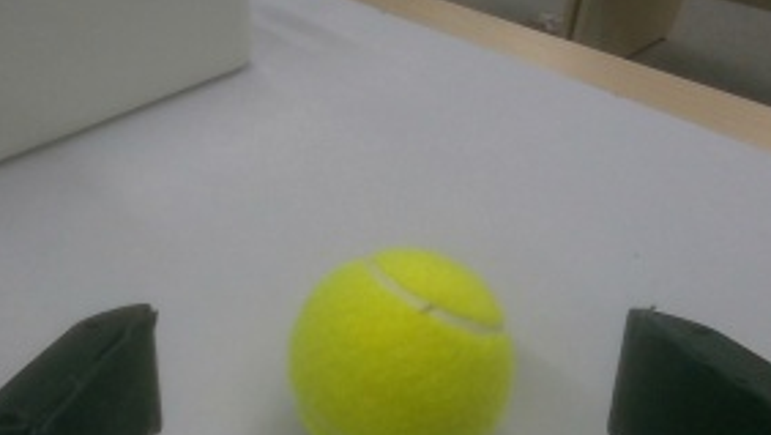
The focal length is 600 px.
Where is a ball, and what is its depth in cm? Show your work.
Pixel: (400, 365)
Edges: (293, 392), (507, 334)
Span in pixels = √((507 - 293)² + (392 - 334)²) = 222 px
True span ≈ 6.2 cm
Distance from the camera = focal length × true span / span in pixels = 600 × 6.2 / 222 = 16.8 cm
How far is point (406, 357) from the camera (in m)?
0.15
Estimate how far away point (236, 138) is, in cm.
34.5
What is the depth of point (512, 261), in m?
0.27
